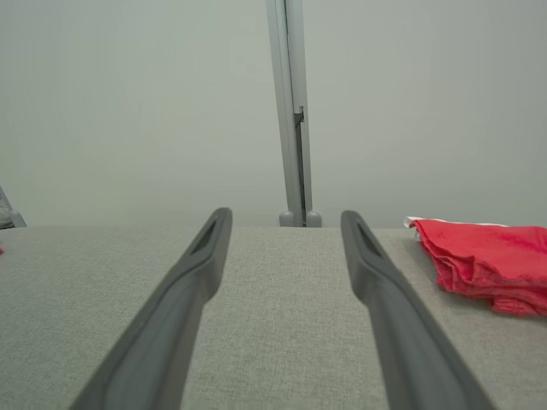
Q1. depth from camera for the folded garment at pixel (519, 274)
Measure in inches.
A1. about 8.1 inches

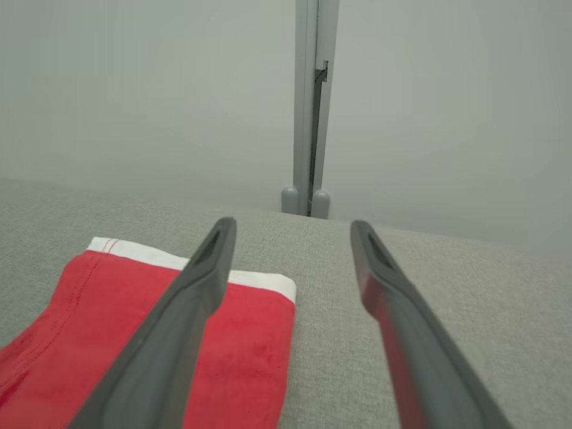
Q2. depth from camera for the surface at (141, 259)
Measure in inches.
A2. about 8.6 inches

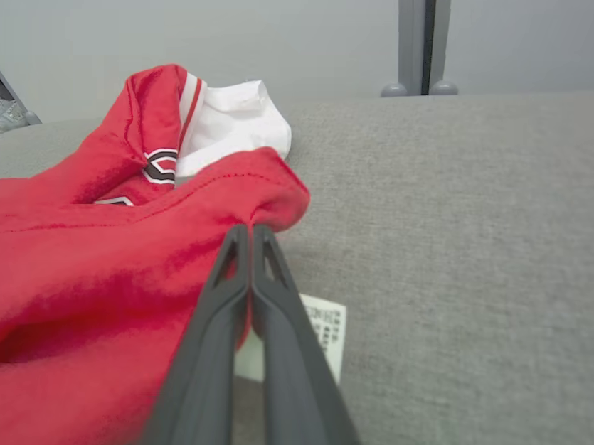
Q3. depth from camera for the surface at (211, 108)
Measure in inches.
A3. about 9.5 inches

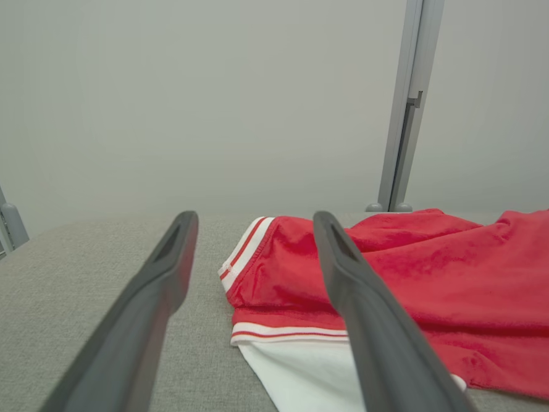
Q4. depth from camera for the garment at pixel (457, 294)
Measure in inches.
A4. about 10.4 inches

